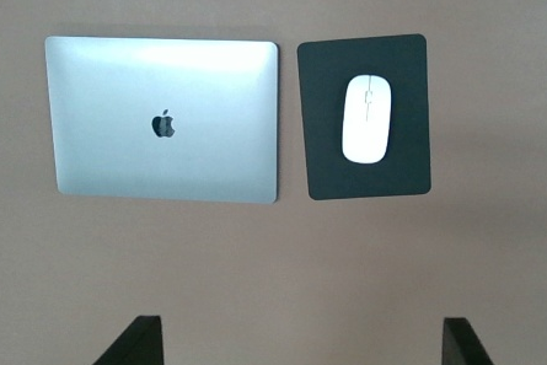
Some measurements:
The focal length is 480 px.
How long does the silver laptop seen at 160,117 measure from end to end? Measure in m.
It's about 0.304 metres long.
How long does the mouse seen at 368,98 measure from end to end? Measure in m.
It's about 0.112 metres long.
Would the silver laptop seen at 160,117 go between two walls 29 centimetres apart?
yes
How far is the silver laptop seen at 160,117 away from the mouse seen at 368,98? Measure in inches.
Just about 10.8 inches.
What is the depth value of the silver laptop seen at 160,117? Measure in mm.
It's 627 millimetres away.
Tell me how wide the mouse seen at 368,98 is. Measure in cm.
About 5.8 centimetres across.
